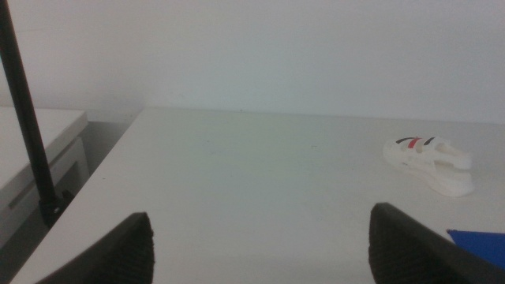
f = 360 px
Which has the larger distance to the camera, the mat at (483, 244) or the shoe at (430, 161)?
The shoe.
4.8 inches: is the shoe at (430, 161) wider than that? (yes/no)
No.
Find the depth of the black pole at (24, 118).
16.8 inches.
